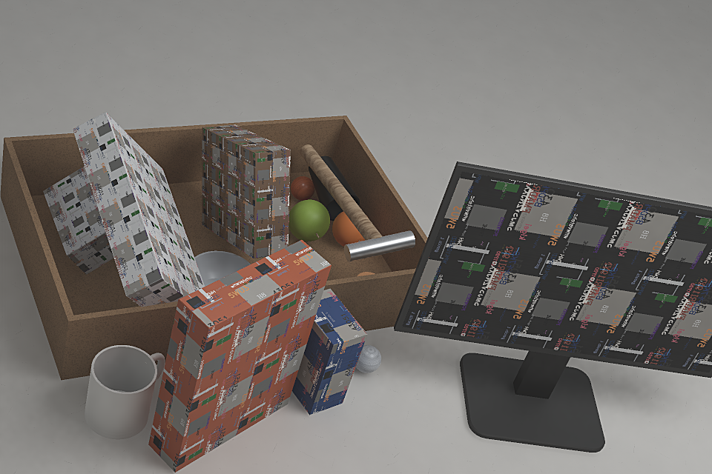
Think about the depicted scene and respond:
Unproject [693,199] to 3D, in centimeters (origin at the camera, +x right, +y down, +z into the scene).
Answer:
(68.9, -7.6, 237.8)

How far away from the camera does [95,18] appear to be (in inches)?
92.03

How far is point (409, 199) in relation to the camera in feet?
7.035

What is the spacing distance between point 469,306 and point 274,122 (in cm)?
54.4

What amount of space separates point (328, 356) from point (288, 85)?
2.806 feet

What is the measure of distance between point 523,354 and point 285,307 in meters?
0.555

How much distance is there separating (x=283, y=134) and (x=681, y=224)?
29.36 inches

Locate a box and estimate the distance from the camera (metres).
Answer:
(328, 356), 1.618 metres

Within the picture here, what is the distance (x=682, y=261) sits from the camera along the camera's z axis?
1.631m

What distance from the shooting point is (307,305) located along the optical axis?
1.546 meters

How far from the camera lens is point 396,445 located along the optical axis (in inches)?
66.75

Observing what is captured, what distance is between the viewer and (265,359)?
1553mm

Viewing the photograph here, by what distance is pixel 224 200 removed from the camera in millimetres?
1854

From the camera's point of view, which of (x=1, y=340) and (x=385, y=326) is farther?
(x=385, y=326)

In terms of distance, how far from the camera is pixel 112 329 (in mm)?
1606

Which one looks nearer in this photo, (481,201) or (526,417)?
(481,201)

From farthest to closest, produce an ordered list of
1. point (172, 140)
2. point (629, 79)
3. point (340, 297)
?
point (629, 79)
point (172, 140)
point (340, 297)

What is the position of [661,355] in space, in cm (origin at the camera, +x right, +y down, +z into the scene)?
(46.0, 18.0, 175.8)
